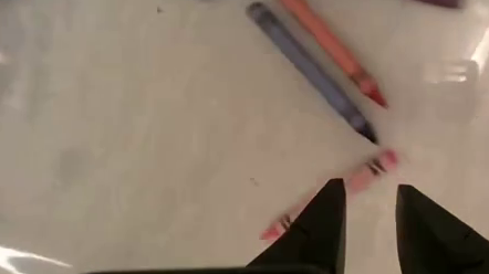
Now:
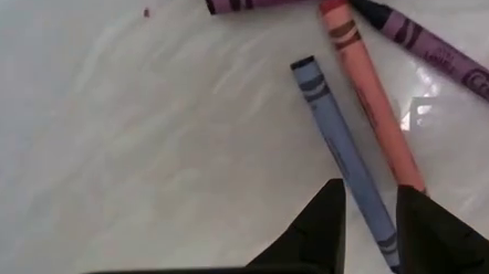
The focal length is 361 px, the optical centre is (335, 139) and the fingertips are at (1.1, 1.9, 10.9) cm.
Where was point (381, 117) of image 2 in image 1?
[316, 30]
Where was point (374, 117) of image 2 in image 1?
[312, 31]
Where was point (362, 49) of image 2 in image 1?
out of view
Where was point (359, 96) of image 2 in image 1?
[298, 20]
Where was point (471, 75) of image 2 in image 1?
out of view
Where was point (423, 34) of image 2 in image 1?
out of view
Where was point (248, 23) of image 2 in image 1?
out of view
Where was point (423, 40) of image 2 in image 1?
out of view
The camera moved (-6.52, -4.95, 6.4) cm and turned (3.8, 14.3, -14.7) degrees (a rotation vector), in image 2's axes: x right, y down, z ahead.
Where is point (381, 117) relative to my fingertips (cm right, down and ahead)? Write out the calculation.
In image 1: (316, 30)
Lens distortion: small
Corrected for the turn = (316, 30) rotated by (-3.8, -14.3, 14.7) degrees = (251, 39)
Disparity in x = 251 - 381 = -130 px
Pixels from centre = 251 - 335 = -84 px
Depth = (focal length * move right - pixels from centre * move ahead) / disparity = (361 * (-6.52) - (-84) * 6.4) / (-130) = (-2353.72 - (-537.6)) / (-130) = -1816.12 / (-130) = 14.0 cm
Right of the camera = (x - centre x) * depth / focal length = (381 - 335) * 14.0 / 361 = 1.8 cm
Down from the camera = (y - centre y) * depth / focal length = (117 - 139) * 14.0 / 361 = -0.9 cm
Offset = (right, down, depth) - fingertips = (1.8, -0.9, 14.0) - (1.1, 1.9, 10.9) = (0.7, -2.8, 3.1) cm
If I closed now, would that point be between the fingertips? no
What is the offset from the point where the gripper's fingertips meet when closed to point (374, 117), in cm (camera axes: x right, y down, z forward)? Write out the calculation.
In image 1: (312, 31)
Lens distortion: small
Corrected for the turn = (312, 31) rotated by (-3.8, -14.3, 14.7) degrees = (247, 39)
Disparity in x = 247 - 374 = -127 px
Pixels from centre = 247 - 335 = -88 px
Depth = (focal length * move right - pixels from centre * move ahead) / disparity = (361 * (-6.52) - (-88) * 6.4) / (-127) = (-2353.72 - (-563.2)) / (-127) = -1790.52 / (-127) = 14.1 cm
Right of the camera = (x - centre x) * depth / focal length = (374 - 335) * 14.1 / 361 = 1.5 cm
Down from the camera = (y - centre y) * depth / focal length = (117 - 139) * 14.1 / 361 = -0.9 cm
Offset = (right, down, depth) - fingertips = (1.5, -0.9, 14.1) - (1.1, 1.9, 10.9) = (0.4, -2.8, 3.2) cm
If I closed now, would that point be between the fingertips? no
